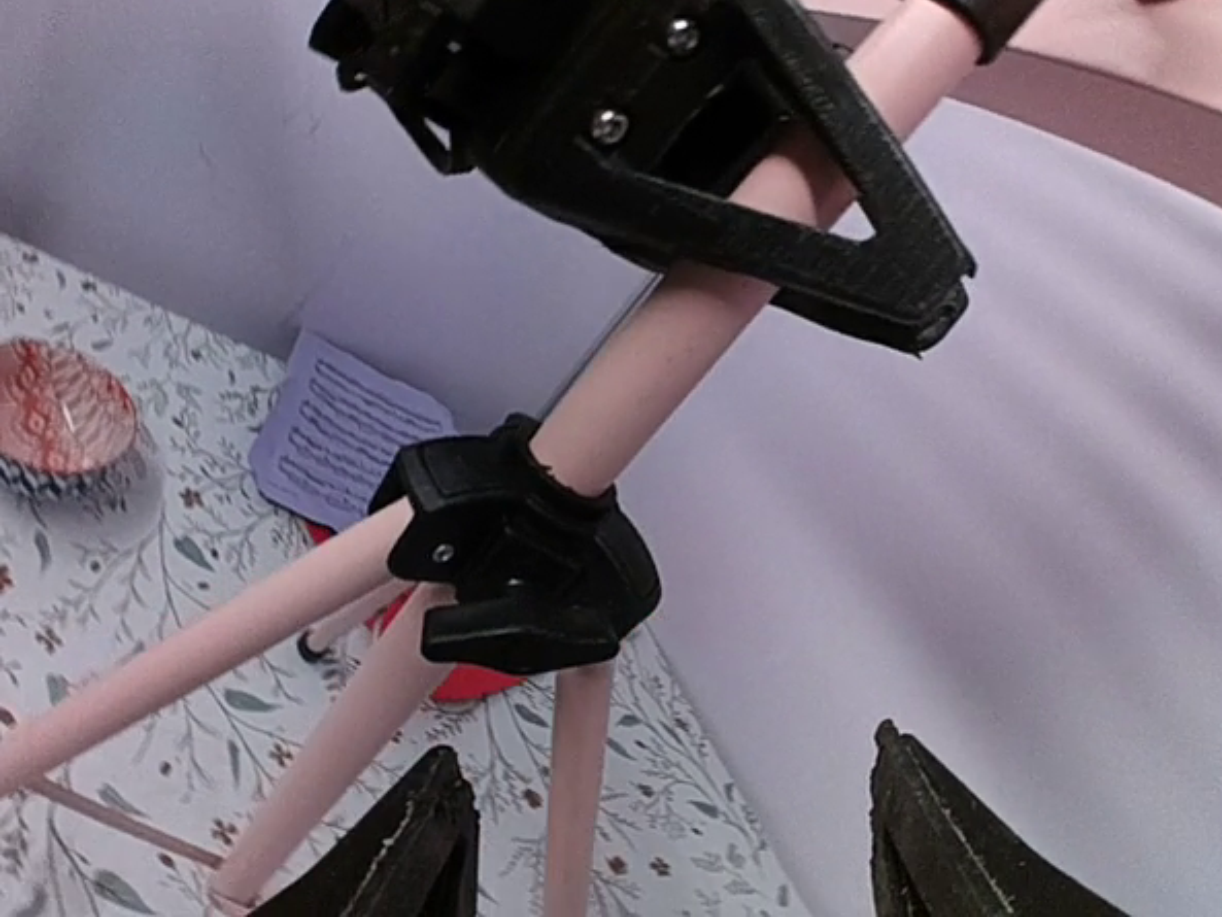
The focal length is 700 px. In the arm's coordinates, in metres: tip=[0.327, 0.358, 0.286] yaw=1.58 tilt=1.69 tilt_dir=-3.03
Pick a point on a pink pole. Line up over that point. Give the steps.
Pink pole: pixel (326, 578)
Where the gripper would land: below the image
Offset right in the image ≈ -0.061 m
Offset up in the image ≈ 0.032 m
Image right, in the arm's axes = (cos(yaw), sin(yaw)) = (cos(1.58), sin(1.58)) = (-0.009, 1.000)
Image up, in the arm's axes = (-sin(yaw), cos(yaw)) = (-1.000, -0.009)
Move = offset right × image right + offset up × image up = -0.061 × (-0.009, 1.000) + 0.032 × (-1.000, -0.009) = (-0.031, -0.061) m
New position = tip + move = (0.327, 0.358) + (-0.031, -0.061) = (0.296, 0.297) m
Distance to move = √((-0.031)² + (-0.061)²) = 0.068 m
Lined up already (within 0.02 m)? 0.068 ≥ 0.02, so no
